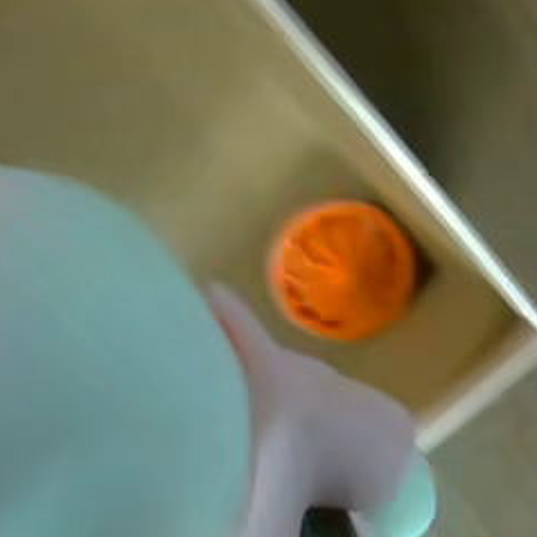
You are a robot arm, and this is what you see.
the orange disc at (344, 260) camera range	0.271 m
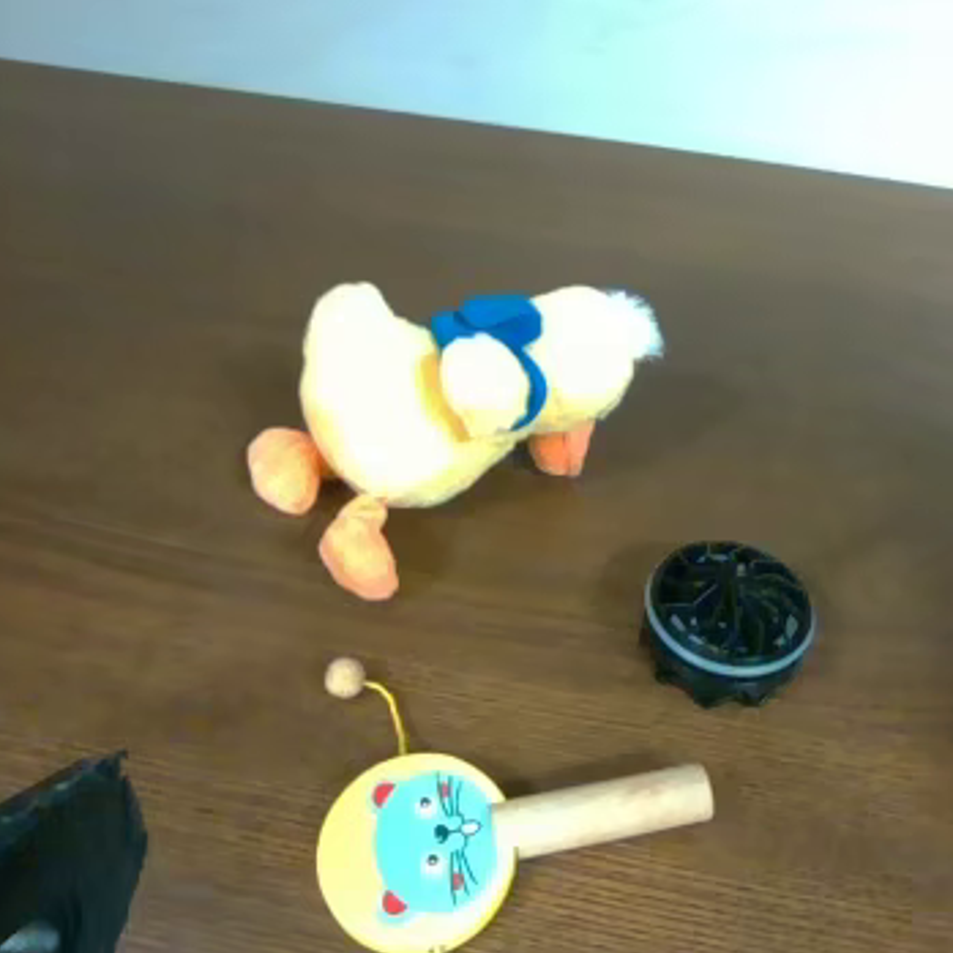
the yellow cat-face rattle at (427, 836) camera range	0.221 m
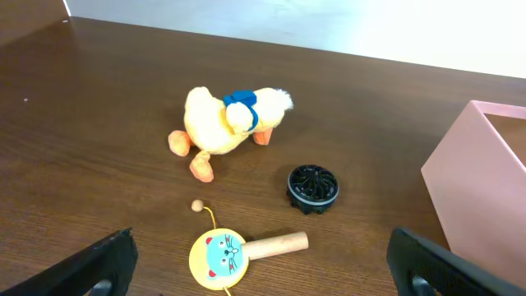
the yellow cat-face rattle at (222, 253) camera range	0.221 m
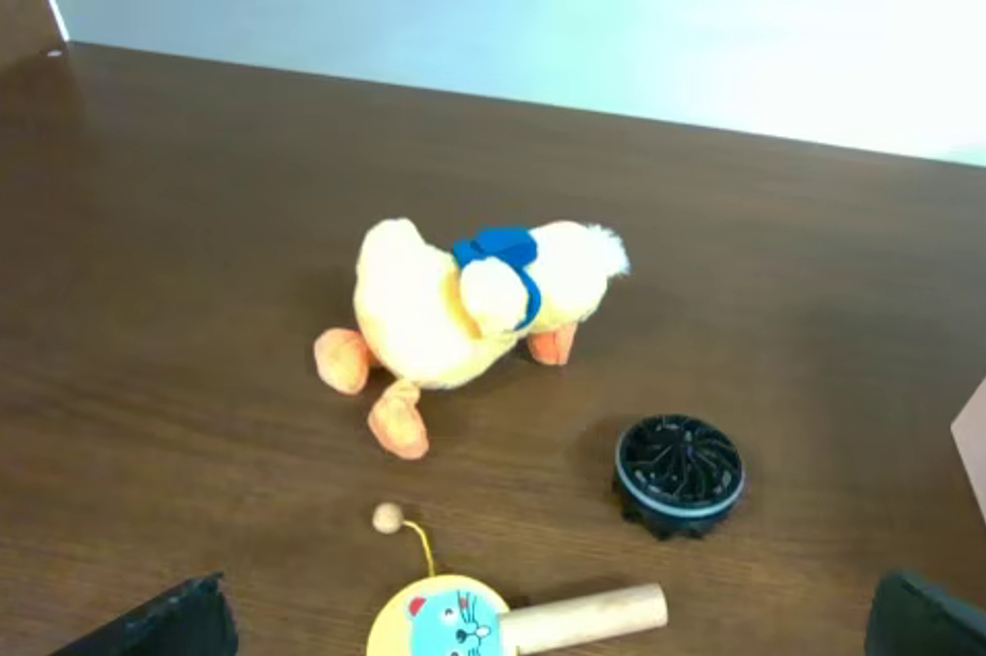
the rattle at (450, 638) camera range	0.221 m
